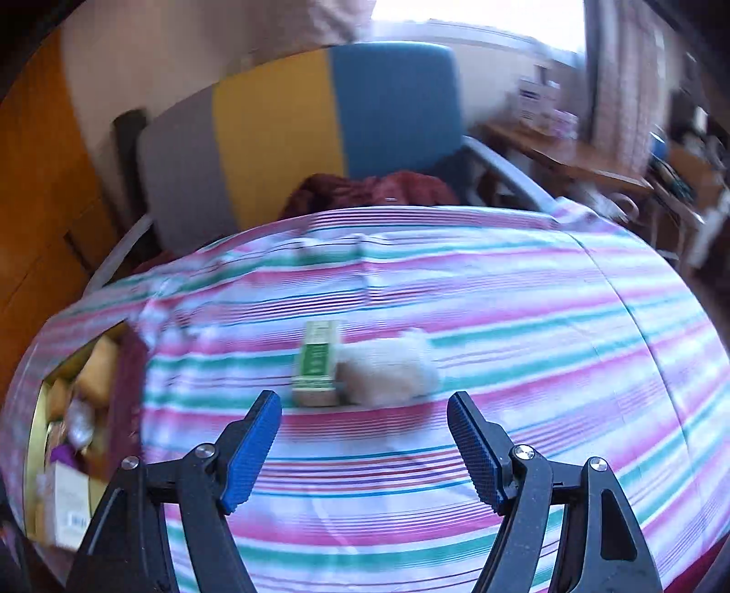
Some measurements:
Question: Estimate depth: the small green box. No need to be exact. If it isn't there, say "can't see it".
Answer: The small green box is at a depth of 221 millimetres.

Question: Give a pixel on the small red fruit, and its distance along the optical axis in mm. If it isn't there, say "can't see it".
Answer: can't see it

